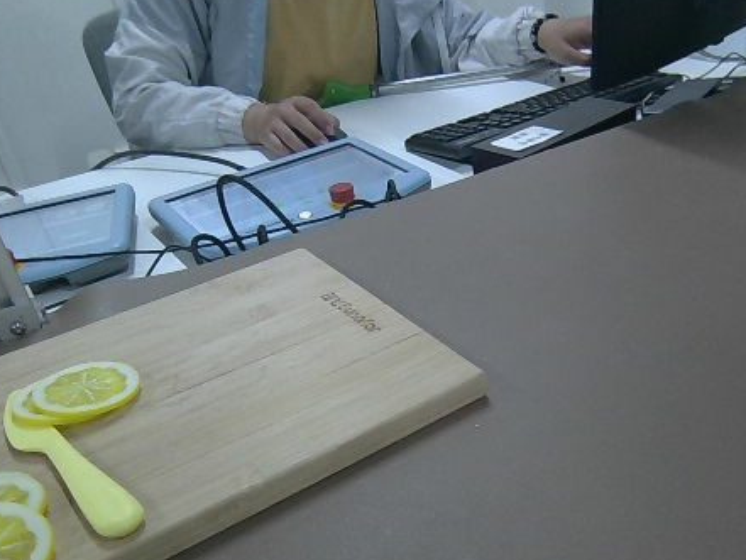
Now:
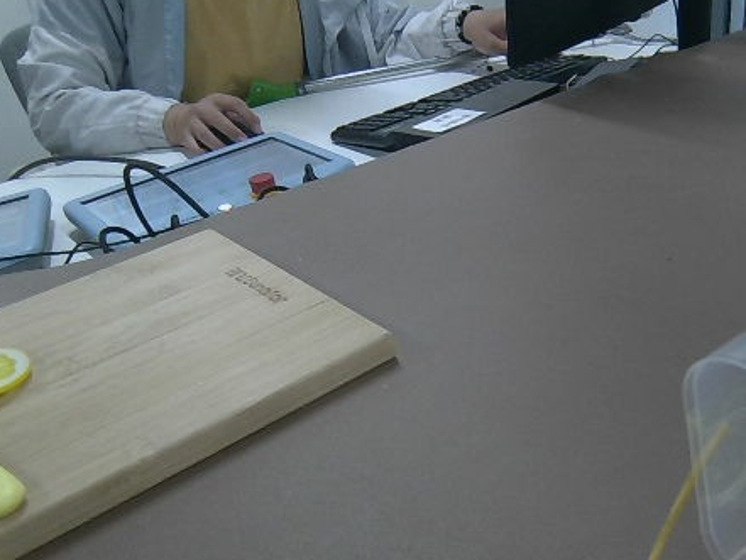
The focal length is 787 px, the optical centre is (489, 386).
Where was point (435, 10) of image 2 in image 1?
[510, 18]
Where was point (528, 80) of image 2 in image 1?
[603, 97]
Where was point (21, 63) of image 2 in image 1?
[108, 55]
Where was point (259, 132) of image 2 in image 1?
[337, 136]
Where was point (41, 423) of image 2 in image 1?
[153, 442]
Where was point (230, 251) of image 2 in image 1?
[324, 273]
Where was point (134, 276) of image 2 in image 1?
[232, 293]
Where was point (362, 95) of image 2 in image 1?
[436, 101]
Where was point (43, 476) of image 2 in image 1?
[158, 497]
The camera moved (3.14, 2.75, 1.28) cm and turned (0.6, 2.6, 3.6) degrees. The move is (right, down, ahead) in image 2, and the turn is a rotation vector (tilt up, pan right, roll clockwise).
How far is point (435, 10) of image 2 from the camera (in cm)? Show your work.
Same point in image 1: (510, 18)
Lens distortion: small
With the camera's turn undone = (510, 18) rotated by (-0.6, -2.6, -3.6) degrees = (451, 28)
Disparity in y = 28 − 10 = 18 px
Pixels from centre = 28 − 386 = -358 px
Depth = (focal length × move down − pixels from centre × move ahead) ÷ disparity = (787 × 2.75 − (-358) × 1.28) ÷ 18 = (2164.25 − (-458.24)) ÷ 18 = 2622.49 ÷ 18 = 145.7 cm
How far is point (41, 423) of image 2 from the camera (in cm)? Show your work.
Same point in image 1: (153, 442)
Lens distortion: small
With the camera's turn undone = (153, 442) rotated by (-0.6, -2.6, -3.6) degrees = (114, 474)
Disparity in x = 114 − 41 = 73 px
Pixels from centre = 114 − 489 = -375 px
Depth = (focal length × move right − pixels from centre × move ahead) ÷ disparity = (787 × 3.14 − (-375) × 1.28) ÷ 73 = (2471.18 − (-480)) ÷ 73 = 2951.18 ÷ 73 = 40.4 cm
